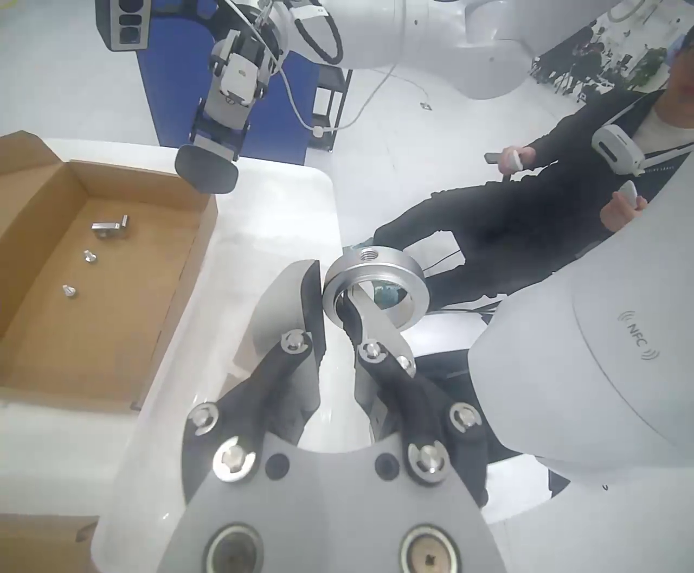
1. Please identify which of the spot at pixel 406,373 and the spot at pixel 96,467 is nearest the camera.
the spot at pixel 406,373
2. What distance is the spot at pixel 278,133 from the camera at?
1.123 m
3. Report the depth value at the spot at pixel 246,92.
0.227 m
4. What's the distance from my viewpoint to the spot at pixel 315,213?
0.509 m
